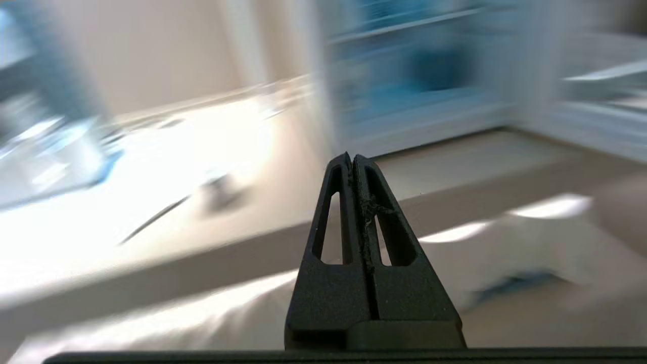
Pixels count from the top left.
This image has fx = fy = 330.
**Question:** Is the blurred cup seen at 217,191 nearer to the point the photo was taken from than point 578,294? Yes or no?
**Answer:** Yes.

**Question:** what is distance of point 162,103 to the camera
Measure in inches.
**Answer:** About 40.4 in from the camera.

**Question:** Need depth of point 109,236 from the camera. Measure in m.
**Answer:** The depth is 0.541 m.

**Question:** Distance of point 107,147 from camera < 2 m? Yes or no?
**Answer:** Yes.

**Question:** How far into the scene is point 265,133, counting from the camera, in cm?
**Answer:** It's roughly 79.7 cm from the lens.

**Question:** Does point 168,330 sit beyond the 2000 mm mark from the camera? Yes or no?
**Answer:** No.

